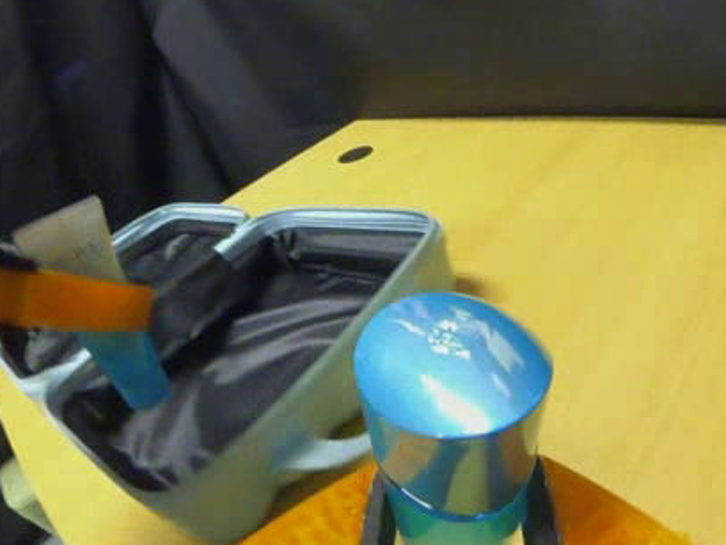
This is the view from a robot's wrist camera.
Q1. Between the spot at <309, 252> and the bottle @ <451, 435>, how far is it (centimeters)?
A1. Around 50.6 centimeters.

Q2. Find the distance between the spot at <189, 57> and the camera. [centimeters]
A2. I'd say 105.4 centimeters.

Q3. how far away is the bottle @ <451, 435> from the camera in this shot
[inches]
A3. I'd say 3.4 inches.

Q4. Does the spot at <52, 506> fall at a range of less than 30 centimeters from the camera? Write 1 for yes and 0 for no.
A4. 0

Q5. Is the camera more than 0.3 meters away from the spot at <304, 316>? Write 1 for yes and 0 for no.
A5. 1

